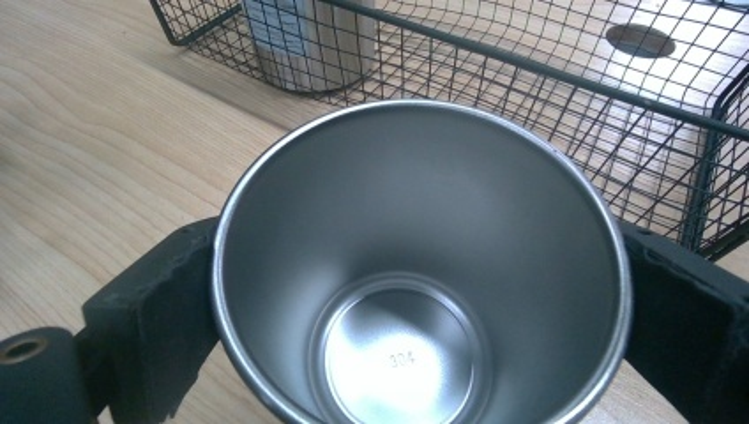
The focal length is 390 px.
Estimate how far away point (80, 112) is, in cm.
26.6
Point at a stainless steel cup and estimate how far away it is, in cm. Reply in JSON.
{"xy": [423, 288], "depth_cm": 12.3}
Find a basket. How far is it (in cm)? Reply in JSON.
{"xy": [617, 75], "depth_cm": 27.6}
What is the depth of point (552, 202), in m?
0.09
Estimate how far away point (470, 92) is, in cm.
26.5
